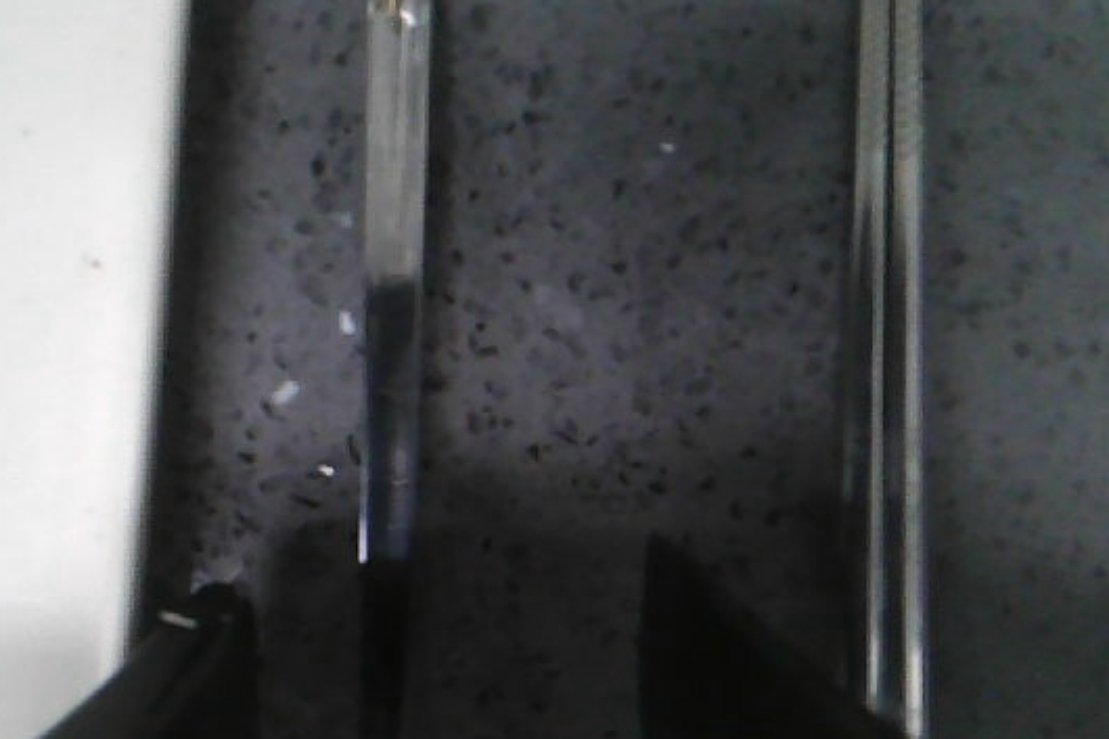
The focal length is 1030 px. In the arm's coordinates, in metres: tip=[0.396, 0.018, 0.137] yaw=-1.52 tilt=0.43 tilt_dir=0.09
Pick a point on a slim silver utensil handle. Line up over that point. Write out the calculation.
Slim silver utensil handle: at (398, 292)
Spot straight below the gripper: (463, 626)
Error right in the image ≈ -0.007 m
Error up in the image ≈ 0.043 m
Image right, in the arm's axes = (cos(yaw), sin(yaw)) = (cos(-1.52), sin(-1.52)) = (0.051, -0.999)
Image up, in the arm's axes = (-sin(yaw), cos(yaw)) = (0.999, 0.051)
Move = error right × image right + error up × image up = -0.007 × (0.051, -0.999) + 0.043 × (0.999, 0.051) = (0.043, 0.009) m
New position = tip + move = (0.396, 0.018) + (0.043, 0.009) = (0.439, 0.027) m
Length of the move = √(0.043² + 0.009²) = 0.044 m
Lined up before moving (within 0.02 m)? 0.044 ≥ 0.02, so no
